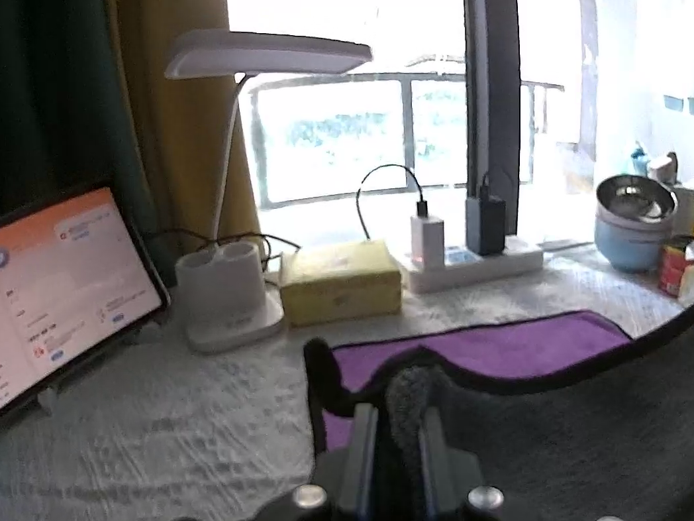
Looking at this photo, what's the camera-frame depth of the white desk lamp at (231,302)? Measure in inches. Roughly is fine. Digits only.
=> 16
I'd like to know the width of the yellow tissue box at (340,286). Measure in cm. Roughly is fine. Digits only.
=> 12
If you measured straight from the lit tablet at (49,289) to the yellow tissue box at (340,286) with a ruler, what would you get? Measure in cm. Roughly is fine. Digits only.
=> 31
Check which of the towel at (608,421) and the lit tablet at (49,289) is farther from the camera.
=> lit tablet
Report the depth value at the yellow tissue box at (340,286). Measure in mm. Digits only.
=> 392
